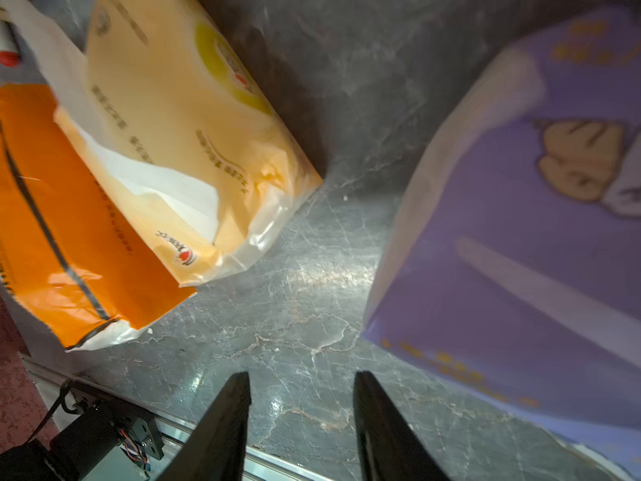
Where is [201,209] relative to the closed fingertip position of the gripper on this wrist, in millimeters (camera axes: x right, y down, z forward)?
(-47, -63, 24)

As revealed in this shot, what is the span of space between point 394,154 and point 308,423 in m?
0.20

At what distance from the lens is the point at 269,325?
0.668 feet

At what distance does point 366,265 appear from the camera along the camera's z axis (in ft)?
0.52

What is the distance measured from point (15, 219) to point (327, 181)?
177 mm

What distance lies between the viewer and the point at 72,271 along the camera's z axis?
5.72 inches

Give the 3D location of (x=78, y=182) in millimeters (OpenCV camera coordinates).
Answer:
(-147, -33, 150)

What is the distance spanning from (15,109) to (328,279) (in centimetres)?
19.8

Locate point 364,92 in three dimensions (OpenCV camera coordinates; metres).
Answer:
(0.020, -0.066, 0.130)

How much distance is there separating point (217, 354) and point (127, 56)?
216mm

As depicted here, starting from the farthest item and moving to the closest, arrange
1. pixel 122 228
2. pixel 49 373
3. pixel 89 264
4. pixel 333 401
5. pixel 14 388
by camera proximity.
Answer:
pixel 14 388, pixel 49 373, pixel 333 401, pixel 122 228, pixel 89 264

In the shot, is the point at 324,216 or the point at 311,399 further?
the point at 311,399

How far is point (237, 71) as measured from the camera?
11.9 centimetres

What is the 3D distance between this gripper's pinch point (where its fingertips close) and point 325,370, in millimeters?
109

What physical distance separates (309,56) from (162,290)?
0.550 ft

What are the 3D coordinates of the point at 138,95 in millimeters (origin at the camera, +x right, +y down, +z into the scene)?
(-76, -56, 105)

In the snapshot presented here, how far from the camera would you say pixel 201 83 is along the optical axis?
0.361 ft

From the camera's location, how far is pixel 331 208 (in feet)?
0.51

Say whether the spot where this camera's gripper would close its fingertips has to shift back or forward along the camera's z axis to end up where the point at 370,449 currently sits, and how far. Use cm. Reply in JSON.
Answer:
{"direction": "back", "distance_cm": 2.2}

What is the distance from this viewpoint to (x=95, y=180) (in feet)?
0.52

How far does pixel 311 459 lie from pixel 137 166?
0.25 metres

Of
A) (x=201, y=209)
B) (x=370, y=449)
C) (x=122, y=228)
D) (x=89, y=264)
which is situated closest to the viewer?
(x=370, y=449)

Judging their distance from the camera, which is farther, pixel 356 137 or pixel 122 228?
pixel 122 228

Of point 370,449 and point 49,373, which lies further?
point 49,373

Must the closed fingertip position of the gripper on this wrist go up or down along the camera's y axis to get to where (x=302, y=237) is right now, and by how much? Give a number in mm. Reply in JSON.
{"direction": "up", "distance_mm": 51}

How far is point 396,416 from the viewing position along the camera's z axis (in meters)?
0.08

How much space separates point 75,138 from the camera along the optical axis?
143mm
